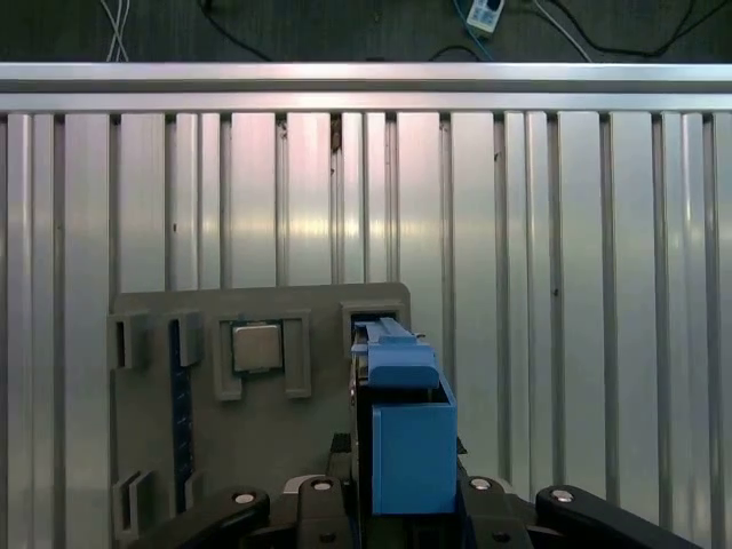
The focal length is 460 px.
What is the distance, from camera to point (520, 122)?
1.097 ft

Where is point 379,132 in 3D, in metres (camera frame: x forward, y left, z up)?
(0.331, -0.011, 0.108)

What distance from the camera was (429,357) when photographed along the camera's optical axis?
0.121 metres

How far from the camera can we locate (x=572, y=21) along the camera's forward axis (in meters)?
1.201

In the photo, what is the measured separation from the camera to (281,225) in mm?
331

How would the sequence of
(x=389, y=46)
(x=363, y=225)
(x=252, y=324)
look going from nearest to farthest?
(x=252, y=324) < (x=363, y=225) < (x=389, y=46)

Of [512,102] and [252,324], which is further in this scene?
[512,102]

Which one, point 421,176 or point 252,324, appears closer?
point 252,324

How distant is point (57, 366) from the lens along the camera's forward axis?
323mm

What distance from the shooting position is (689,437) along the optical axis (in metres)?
0.333

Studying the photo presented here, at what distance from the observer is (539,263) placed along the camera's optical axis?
1.092 ft

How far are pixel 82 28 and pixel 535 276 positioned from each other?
1366mm

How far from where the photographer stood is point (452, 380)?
33.1 centimetres

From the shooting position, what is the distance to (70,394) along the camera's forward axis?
321 millimetres

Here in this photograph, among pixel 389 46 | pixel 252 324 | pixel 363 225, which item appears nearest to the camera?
pixel 252 324

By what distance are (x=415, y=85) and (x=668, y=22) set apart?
4.274 ft

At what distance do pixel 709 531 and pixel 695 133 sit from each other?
296 mm

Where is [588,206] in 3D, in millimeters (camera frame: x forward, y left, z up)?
(334, -167, 54)

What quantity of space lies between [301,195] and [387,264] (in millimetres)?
80

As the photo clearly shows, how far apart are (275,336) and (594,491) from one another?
0.258m

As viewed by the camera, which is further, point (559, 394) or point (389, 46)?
point (389, 46)

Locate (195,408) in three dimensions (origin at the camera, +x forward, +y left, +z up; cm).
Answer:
(31.5, 11.7, -9.0)

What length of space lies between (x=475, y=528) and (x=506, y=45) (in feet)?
4.387
